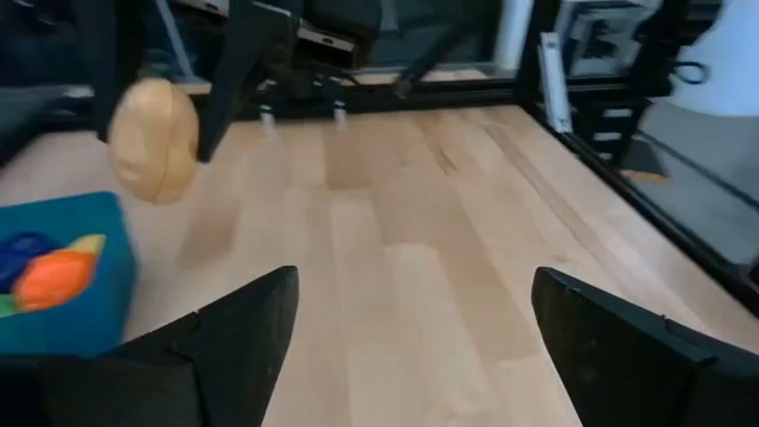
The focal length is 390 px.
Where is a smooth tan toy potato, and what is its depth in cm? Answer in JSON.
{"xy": [154, 125], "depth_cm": 16.6}
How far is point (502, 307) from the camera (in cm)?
30.8
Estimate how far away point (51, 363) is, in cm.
3.6
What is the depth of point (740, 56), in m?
2.31
